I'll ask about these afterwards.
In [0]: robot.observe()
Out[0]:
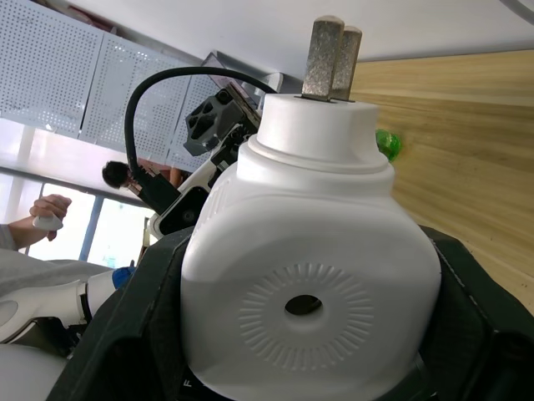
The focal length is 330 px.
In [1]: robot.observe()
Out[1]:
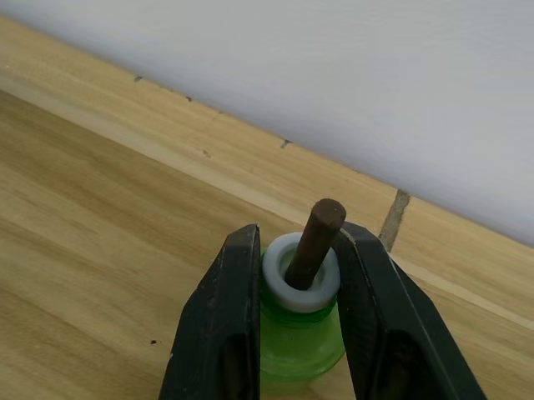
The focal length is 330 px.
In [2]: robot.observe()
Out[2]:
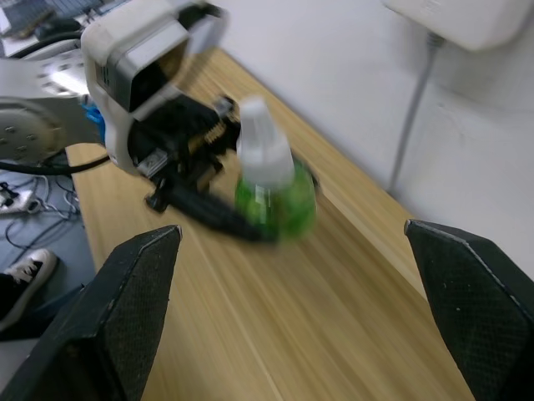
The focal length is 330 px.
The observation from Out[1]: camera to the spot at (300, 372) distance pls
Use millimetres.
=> That's 92 millimetres.
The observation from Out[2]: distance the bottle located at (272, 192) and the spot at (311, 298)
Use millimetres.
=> Around 131 millimetres.
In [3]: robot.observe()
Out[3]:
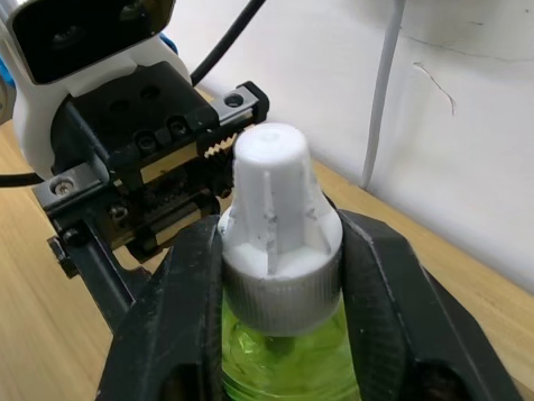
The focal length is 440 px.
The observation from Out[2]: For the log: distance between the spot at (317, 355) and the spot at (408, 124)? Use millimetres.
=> About 211 millimetres, straight-line.
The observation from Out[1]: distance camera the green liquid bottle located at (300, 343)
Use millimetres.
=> Roughly 90 millimetres.
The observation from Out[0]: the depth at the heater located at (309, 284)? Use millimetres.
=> The heater located at (309, 284) sits about 69 millimetres away.
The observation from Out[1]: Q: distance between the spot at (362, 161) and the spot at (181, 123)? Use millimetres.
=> About 114 millimetres.
